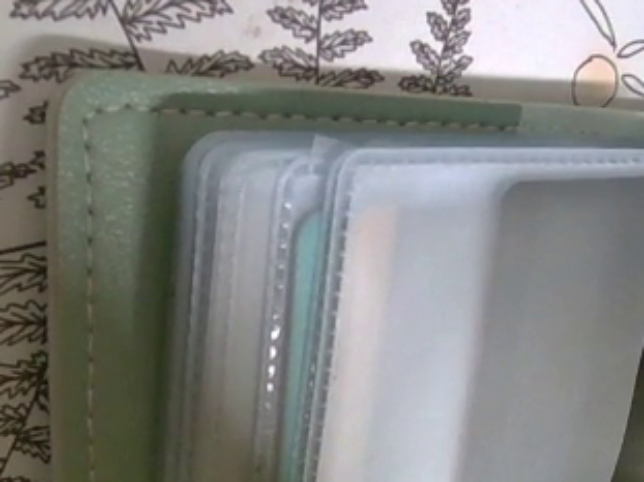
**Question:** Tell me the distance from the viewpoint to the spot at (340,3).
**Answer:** Around 3.6 inches.

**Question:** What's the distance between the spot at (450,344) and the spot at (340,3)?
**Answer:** roughly 1.6 inches

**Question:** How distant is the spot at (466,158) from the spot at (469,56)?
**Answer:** They're about 0.8 inches apart.

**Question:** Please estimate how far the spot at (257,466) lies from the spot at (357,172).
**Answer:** About 1.3 inches apart.

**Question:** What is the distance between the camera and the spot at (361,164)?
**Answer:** 3.2 inches.

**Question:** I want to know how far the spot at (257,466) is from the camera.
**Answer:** It's roughly 3.4 inches from the lens.

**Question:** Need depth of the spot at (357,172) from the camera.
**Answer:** I'd say 3.2 inches.

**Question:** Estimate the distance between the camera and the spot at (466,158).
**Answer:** I'd say 3.5 inches.

